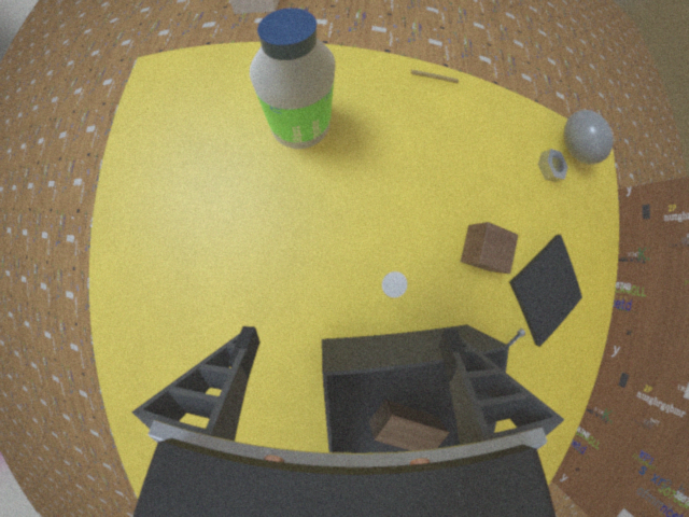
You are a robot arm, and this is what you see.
Depth estimate for the nut seen at (548, 167), please.
Options: 48.3 cm | 22.7 cm | 33.1 cm
22.7 cm
Am I right that the bolt seen at (517, 336) is closer to the camera than the block seen at (489, 248), or not?
Options: No | Yes
No
For this image, determine the depth of the spot at pixel (48, 234).
Options: 145.1 cm | 94.1 cm | 223.6 cm
94.1 cm
Which has the larger depth value, the tile seen at (547, 290) or the spot at pixel (590, 432)?
Options: the spot at pixel (590, 432) | the tile seen at (547, 290)
the spot at pixel (590, 432)
Quick one: depth of the bottle seen at (294, 78)?
Options: 79.7 cm | 12.5 cm | 23.2 cm | 43.0 cm
12.5 cm
The spot at pixel (479, 11) is further than the spot at pixel (359, 225) by how much?
Options: 183.5 cm | 89.7 cm
89.7 cm
Any idea how far the tile seen at (547, 290) is from the bottle seen at (294, 78)?
Options: 48.6 cm | 18.0 cm | 29.6 cm | 11.0 cm
29.6 cm
